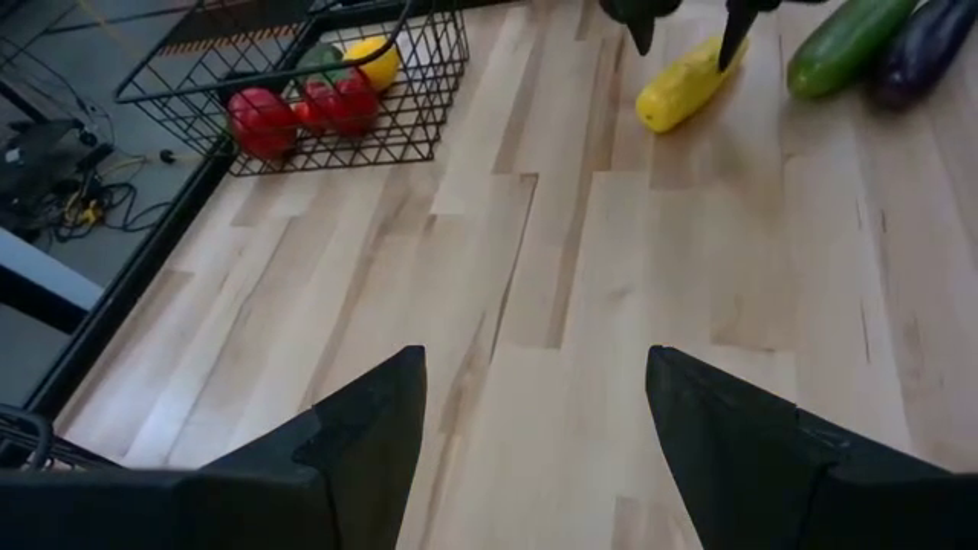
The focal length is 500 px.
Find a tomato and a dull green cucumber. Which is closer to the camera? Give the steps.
Tomato: pixel (263, 116), depth ≈ 47.8 cm
Dull green cucumber: pixel (833, 58), depth ≈ 34.5 cm
Depths: 34.5 < 47.8
Closer: dull green cucumber
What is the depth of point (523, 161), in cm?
42.0
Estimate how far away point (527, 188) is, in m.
0.401
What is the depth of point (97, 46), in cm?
355.3
